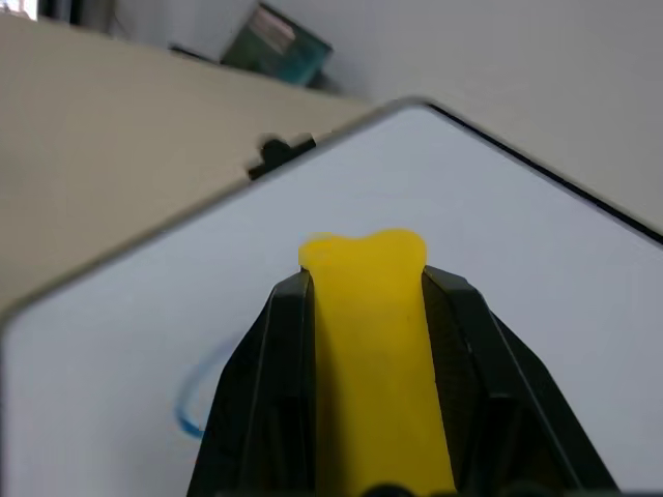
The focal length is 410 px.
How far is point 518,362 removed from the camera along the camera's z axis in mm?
66

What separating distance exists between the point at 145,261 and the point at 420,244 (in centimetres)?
11.6

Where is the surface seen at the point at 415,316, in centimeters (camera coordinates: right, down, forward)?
(2.1, 1.6, 9.4)

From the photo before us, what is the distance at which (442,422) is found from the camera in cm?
8.0

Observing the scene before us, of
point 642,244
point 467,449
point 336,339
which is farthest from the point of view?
point 642,244

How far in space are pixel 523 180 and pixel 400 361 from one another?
0.341 feet

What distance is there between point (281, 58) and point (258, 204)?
795 millimetres

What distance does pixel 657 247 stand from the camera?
0.13 meters

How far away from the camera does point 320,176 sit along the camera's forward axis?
18.1 centimetres

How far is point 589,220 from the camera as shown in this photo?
0.14 meters

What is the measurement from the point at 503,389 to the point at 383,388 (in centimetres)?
2.9

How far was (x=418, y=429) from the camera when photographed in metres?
0.08

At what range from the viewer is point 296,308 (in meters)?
0.08

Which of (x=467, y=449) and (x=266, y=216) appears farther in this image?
(x=266, y=216)

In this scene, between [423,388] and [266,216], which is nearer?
[423,388]

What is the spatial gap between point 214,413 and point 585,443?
0.177 ft

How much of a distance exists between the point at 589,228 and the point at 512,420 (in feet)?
0.33

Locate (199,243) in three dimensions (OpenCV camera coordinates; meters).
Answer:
(-0.052, -0.002, 0.167)

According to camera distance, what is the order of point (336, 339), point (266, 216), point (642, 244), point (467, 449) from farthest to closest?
1. point (266, 216)
2. point (642, 244)
3. point (336, 339)
4. point (467, 449)

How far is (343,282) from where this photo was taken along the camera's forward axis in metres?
0.10

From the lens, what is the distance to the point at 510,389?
0.06 meters

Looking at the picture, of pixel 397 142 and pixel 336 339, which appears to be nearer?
pixel 336 339

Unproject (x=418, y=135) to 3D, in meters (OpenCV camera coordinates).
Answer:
(0.042, -0.052, 0.186)
